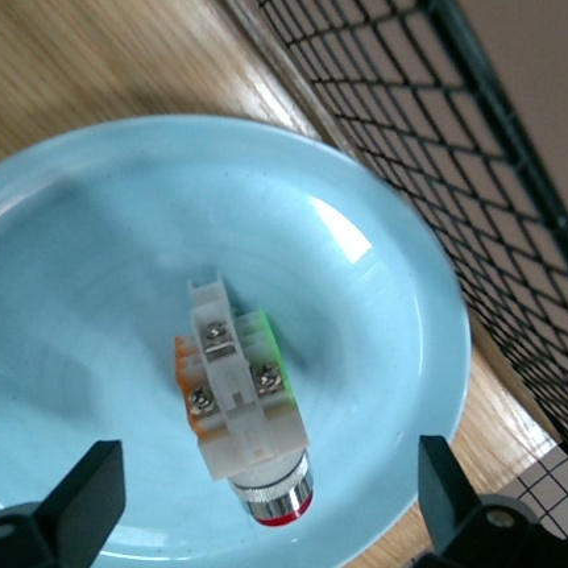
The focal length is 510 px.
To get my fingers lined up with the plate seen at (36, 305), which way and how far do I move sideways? 7.1 cm to the left
